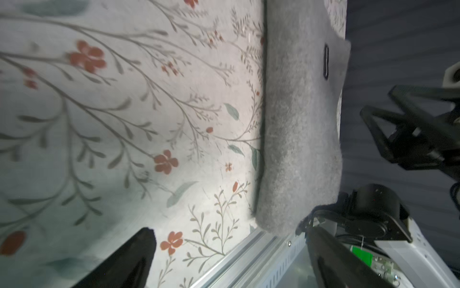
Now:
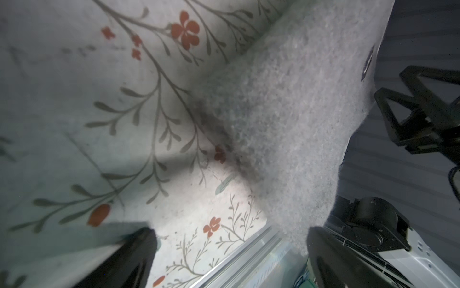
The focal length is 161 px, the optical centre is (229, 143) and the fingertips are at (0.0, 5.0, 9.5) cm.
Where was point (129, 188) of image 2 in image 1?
[48, 212]
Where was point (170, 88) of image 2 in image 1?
[80, 110]
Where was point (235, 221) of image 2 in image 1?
[204, 234]
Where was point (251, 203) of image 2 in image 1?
[221, 212]
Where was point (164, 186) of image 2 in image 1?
[95, 205]
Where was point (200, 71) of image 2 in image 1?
[114, 89]
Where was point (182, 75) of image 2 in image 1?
[92, 95]
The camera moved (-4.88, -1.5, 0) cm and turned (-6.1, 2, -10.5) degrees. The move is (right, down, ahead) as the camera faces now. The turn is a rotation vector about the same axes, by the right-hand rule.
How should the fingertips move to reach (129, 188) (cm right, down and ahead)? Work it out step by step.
Same point in image 1: (48, 212)
Lens distortion: small
Corrected for the turn = (48, 212) rotated by (6.1, -2, 10.5) degrees = (32, 161)
Disparity in x = 32 − 129 = -97 px
Pixels from centre = 32 − 229 = -197 px
Depth = (focal length × move right − pixels from centre × move ahead) / disparity = (161 × (-4.88) − (-197) × 0) / (-97) = (-785.68 − 0) / (-97) = -785.68 / (-97) = 8.1 cm
Right of the camera ≈ -5.0 cm
Down from the camera ≈ 2.1 cm
Offset = (right, down, depth) − fingertips = (-5.0, 2.1, 8.1) − (0.0, 5.0, 9.5) = (-5.0, -2.9, -1.4) cm
Would the fingertips close on that exact spot? no
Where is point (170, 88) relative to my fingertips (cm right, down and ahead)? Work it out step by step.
Same point in image 1: (80, 110)
Lens distortion: small
Corrected for the turn = (80, 110) rotated by (6.1, -2, 10.5) degrees = (74, 61)
Disparity in x = 74 − 170 = -96 px
Pixels from centre = 74 − 229 = -155 px
Depth = (focal length × move right − pixels from centre × move ahead) / disparity = (161 × (-4.88) − (-155) × 0) / (-96) = (-785.68 − 0) / (-96) = -785.68 / (-96) = 8.2 cm
Right of the camera ≈ -3.0 cm
Down from the camera ≈ -2.6 cm
Offset = (right, down, depth) − fingertips = (-3.0, -2.6, 8.2) − (0.0, 5.0, 9.5) = (-3.0, -7.6, -1.3) cm
Would the fingertips close on that exact spot? no
